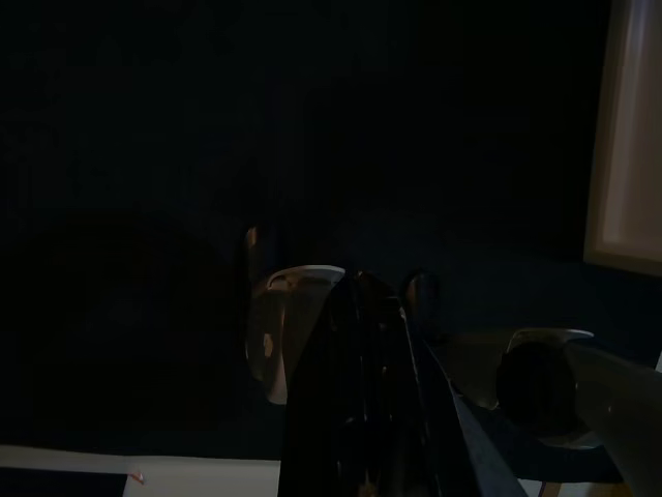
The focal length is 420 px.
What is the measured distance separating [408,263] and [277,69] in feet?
1.192

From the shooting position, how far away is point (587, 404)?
329 millimetres

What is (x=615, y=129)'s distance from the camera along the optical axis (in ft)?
2.321

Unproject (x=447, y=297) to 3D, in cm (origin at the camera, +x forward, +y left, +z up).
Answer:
(72.4, -19.3, -8.5)

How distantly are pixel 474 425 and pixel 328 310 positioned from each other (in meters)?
0.036

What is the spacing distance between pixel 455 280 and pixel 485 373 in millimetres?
321

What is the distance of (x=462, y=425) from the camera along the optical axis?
6.6 centimetres

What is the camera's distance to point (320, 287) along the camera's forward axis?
0.251 m

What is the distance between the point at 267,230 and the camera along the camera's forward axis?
25.36 inches

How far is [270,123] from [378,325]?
1.935 ft

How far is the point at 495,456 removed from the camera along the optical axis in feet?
0.208

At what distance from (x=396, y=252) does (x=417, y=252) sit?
0.124 feet

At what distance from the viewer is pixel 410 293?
703mm

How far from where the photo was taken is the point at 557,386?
347 mm

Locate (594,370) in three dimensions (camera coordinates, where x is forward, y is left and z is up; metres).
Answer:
(0.336, -0.208, -0.098)

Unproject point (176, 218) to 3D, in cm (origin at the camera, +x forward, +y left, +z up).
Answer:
(62.2, 23.5, 4.3)

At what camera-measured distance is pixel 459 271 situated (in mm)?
730

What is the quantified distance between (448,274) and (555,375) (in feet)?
1.240
